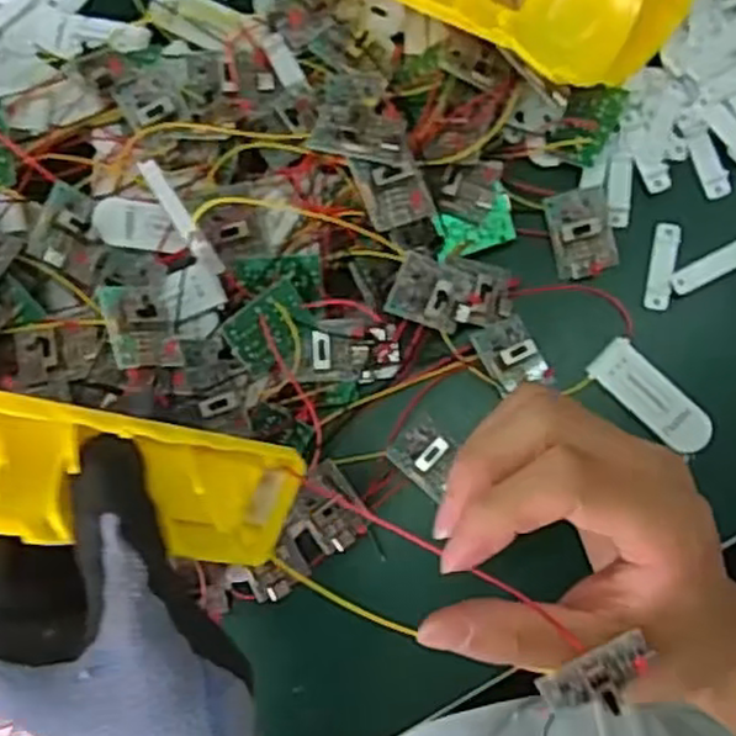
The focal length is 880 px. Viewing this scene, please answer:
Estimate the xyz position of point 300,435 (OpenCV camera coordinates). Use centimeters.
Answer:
(-2.9, 3.2, 38.4)

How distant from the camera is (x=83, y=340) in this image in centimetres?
36.4

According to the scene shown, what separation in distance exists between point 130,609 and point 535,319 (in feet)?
0.745

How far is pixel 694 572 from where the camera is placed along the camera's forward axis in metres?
0.250

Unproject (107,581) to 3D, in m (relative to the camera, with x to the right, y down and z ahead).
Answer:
(-0.074, 0.063, 0.250)

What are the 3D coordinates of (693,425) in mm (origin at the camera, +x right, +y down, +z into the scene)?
(140, 26, 370)

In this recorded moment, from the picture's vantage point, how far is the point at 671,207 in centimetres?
38.7

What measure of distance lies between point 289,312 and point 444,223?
7.9 centimetres

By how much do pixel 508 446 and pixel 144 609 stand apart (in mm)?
116

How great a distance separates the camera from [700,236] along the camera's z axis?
0.384m

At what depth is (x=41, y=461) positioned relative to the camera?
0.846 ft

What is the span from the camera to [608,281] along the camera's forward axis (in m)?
0.386

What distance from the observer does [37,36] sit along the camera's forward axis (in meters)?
0.433

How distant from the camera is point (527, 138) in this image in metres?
0.400

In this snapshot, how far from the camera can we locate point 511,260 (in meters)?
0.395
